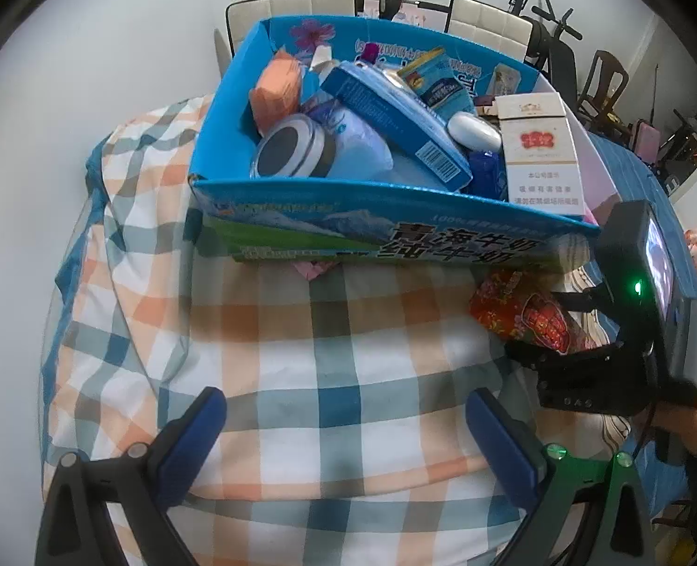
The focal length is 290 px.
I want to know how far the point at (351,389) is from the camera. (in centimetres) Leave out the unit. 19.7
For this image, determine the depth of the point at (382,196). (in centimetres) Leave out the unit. 13.1
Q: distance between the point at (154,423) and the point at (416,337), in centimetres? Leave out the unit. 22.5
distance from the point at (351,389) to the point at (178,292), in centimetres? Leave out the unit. 16.4
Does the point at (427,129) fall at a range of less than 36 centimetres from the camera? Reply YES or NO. YES
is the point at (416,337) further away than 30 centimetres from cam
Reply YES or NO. NO
